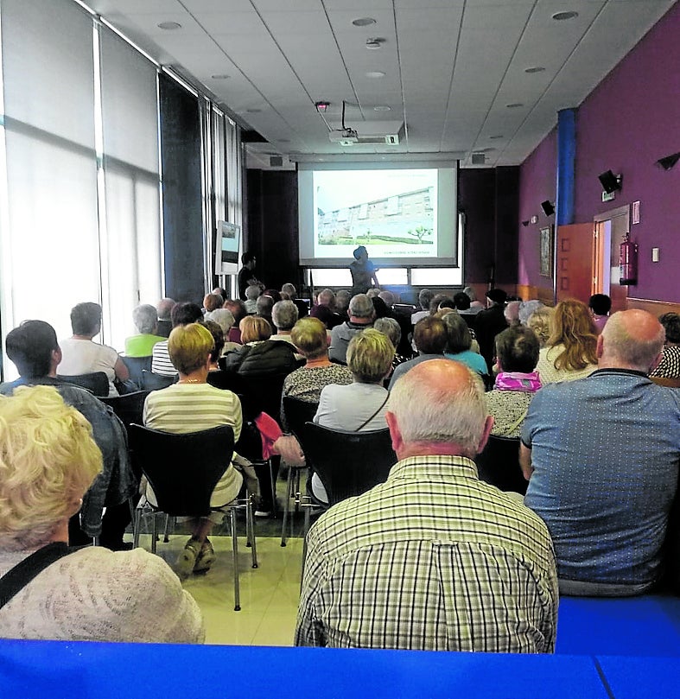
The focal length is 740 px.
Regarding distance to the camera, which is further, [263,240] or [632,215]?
[263,240]

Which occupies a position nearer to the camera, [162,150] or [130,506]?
[130,506]

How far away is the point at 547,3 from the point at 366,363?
445 centimetres

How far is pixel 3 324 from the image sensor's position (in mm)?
5234

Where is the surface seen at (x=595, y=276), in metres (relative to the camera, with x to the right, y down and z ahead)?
(3.24, -0.93, 9.35)

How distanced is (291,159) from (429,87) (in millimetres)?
5831

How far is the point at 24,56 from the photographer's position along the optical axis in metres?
5.59

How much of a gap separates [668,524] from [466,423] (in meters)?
1.11

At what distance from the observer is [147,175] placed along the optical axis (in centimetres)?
858

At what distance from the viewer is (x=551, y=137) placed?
39.6 feet

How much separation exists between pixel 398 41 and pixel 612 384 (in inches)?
229

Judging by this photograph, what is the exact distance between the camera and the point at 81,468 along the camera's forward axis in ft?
4.64

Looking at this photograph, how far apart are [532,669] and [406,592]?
0.28 meters

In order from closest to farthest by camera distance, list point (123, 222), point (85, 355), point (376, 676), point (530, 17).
point (376, 676) < point (85, 355) < point (530, 17) < point (123, 222)

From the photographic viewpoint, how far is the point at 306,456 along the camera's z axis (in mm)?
3445

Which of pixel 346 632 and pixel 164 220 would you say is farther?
pixel 164 220

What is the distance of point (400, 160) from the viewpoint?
1334 cm

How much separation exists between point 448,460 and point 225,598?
2189 millimetres

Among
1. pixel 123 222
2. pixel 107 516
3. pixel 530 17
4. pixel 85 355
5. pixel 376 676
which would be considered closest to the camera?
pixel 376 676

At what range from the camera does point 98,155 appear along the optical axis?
7.14m

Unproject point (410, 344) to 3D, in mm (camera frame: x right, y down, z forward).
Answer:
(684, -50, 7141)

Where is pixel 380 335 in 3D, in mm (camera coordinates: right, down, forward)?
(184, -63, 3354)

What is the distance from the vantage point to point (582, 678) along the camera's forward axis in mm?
1090
